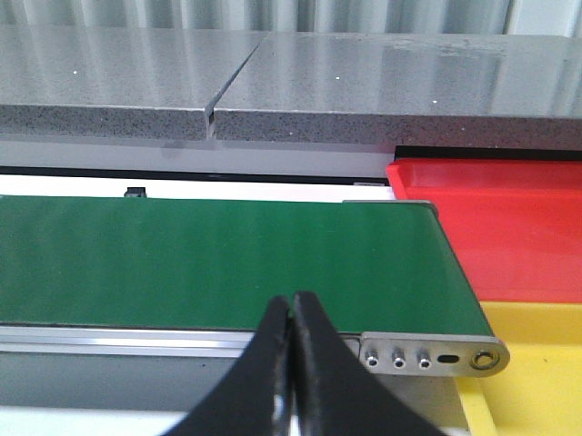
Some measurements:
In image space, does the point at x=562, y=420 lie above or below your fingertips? Below.
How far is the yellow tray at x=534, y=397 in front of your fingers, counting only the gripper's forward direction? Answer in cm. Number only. 13.4
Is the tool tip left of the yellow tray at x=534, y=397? Yes.
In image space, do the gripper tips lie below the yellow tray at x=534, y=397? No.
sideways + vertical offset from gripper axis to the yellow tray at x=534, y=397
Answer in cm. 15.5 right; 14.7 down
